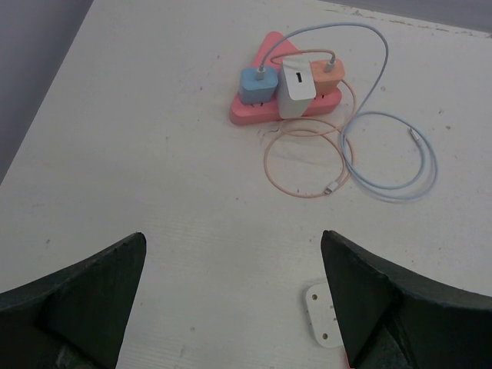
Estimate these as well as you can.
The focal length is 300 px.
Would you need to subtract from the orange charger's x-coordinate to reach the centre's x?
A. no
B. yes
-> B
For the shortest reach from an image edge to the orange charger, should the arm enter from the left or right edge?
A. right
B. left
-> A
